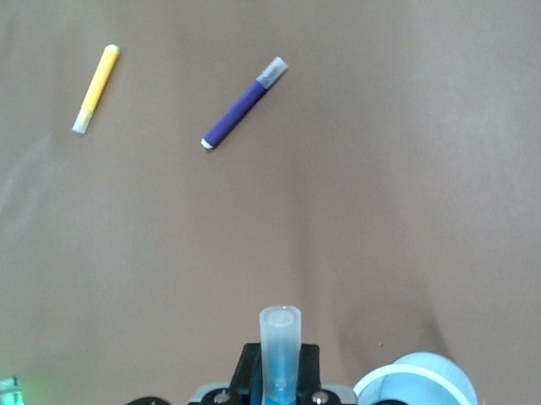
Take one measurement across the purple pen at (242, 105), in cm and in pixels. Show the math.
Real span ≈ 13.2 cm
Endpoints: (205, 146), (283, 61)
Span in pixels = √((283 - 205)² + (146 - 61)²) = 115 px
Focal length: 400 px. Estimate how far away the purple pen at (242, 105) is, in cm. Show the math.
Depth = focal length × real span / span in pixels = 400 × 13.2 / 115 = 45.9 cm
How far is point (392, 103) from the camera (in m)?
0.40
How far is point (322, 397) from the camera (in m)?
0.12
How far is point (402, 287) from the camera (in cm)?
36.2
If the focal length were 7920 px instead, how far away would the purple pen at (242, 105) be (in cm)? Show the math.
Depth = focal length × real span / span in pixels = 7920 × 13.2 / 115 = 909.1 cm
